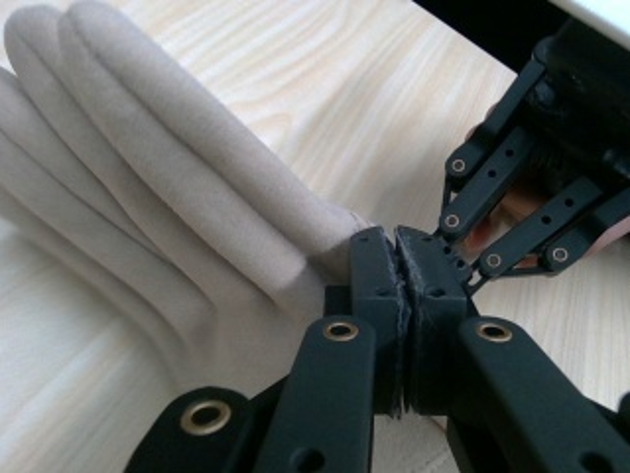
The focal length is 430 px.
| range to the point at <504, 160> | 15.7 centimeters. |
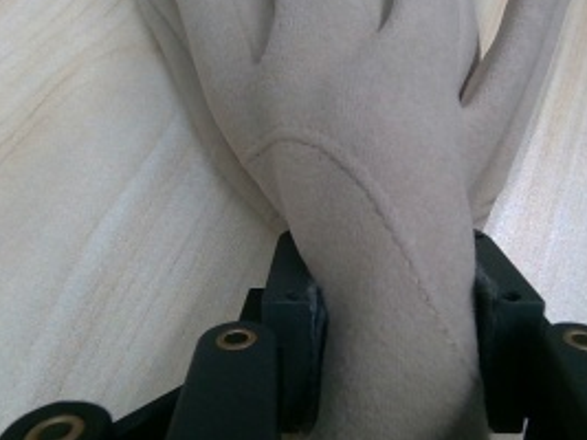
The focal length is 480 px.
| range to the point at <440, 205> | 8.4 centimeters. |
